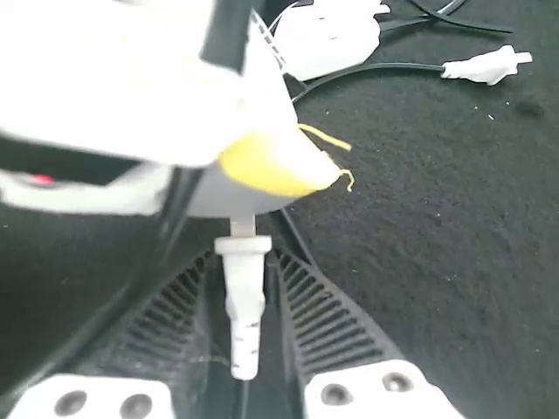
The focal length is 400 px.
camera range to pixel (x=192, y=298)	10 centimetres
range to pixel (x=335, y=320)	10 centimetres
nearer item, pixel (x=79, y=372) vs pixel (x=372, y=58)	Pixel (x=79, y=372)
